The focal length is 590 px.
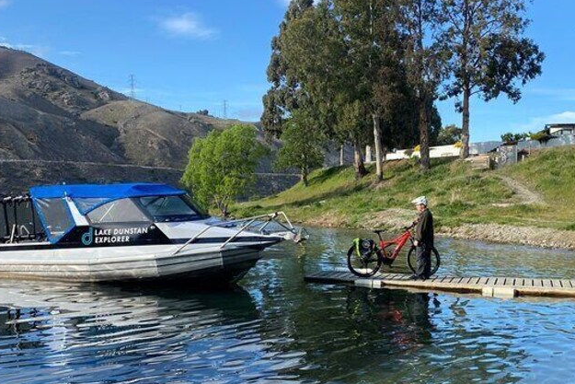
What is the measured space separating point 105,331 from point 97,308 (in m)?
2.69

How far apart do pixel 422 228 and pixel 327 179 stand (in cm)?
6185

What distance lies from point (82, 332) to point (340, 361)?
20.2 feet

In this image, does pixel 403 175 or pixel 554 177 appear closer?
pixel 554 177

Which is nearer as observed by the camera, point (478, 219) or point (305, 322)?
point (305, 322)

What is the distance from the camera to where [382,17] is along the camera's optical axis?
5954cm

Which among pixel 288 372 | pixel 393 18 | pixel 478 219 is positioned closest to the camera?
pixel 288 372

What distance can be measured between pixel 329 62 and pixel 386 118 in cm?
848

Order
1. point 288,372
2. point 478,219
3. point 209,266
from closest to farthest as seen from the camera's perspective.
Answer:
1. point 288,372
2. point 209,266
3. point 478,219

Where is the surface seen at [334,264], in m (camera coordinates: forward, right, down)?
(25.23, 2.02, 3.13)

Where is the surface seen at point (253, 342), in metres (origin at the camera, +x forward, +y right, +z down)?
(12.54, -0.73, 3.22)

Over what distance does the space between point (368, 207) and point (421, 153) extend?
13.4 m

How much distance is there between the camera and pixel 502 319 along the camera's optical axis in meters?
14.7

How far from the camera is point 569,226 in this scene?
34203mm

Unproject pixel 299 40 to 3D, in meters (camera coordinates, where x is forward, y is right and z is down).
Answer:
(61.80, 1.25, -15.59)

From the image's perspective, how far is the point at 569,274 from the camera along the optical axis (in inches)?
869

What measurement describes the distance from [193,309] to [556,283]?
1129cm

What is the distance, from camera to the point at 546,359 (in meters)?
11.2

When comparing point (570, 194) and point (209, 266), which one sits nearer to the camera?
point (209, 266)

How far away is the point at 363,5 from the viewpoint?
6059 centimetres

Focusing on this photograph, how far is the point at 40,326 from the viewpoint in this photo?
1402 centimetres

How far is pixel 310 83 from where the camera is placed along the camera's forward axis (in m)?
64.8

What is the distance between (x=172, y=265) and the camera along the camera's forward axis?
59.7ft
